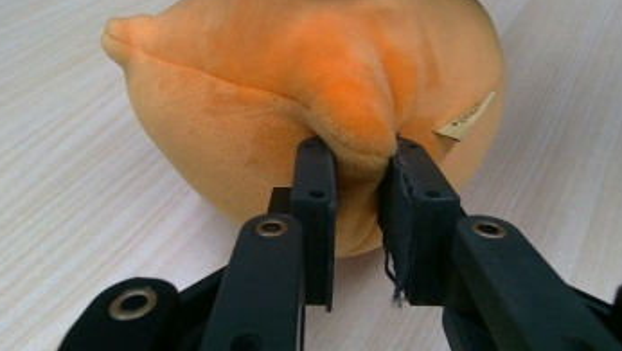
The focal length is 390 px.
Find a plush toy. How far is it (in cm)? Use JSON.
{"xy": [299, 53], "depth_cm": 9.9}
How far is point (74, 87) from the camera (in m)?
0.247
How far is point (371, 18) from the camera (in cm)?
11.4
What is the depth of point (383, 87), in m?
0.094
